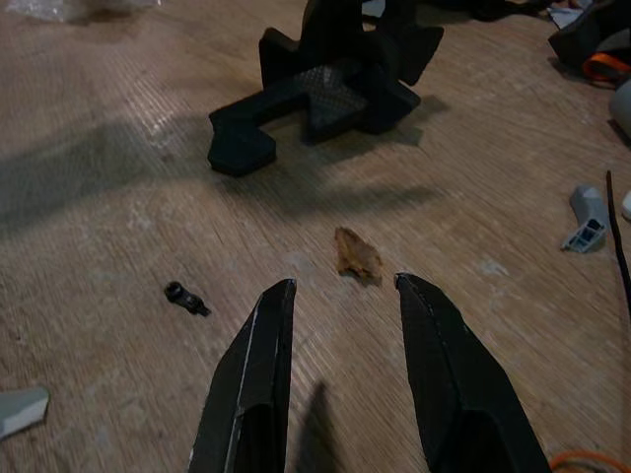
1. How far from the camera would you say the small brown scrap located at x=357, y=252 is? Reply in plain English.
From the lens, the small brown scrap located at x=357, y=252 is about 17.7 cm away.
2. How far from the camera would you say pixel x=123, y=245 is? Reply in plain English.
From the lens, pixel x=123, y=245 is about 18.5 cm away.
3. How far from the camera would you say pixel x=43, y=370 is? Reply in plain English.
From the lens, pixel x=43, y=370 is about 14.1 cm away.
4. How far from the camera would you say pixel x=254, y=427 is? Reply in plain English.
From the lens, pixel x=254, y=427 is about 6.7 cm away.
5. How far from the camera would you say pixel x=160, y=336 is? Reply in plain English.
From the lens, pixel x=160, y=336 is about 15.0 cm away.
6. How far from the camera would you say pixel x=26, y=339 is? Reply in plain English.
From the lens, pixel x=26, y=339 is about 15.1 cm away.
